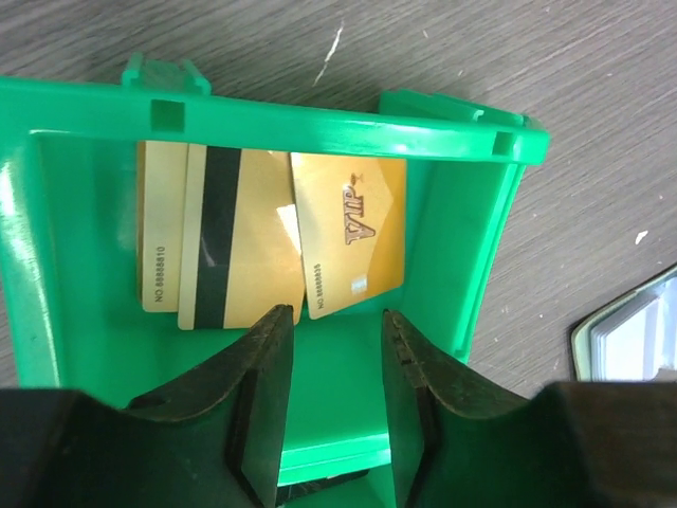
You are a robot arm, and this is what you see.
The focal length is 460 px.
Q: Relative to the gripper, is the green bin at [57, 131] on the left?
A: Yes
Q: How long is a straight line from the fingertips to the tan-gold credit card at [350, 187]? I need it in centimetres.
A: 6.5
Q: Estimate the camera's range to the green bin at [57, 131]. I need it in centimetres.
A: 9.0
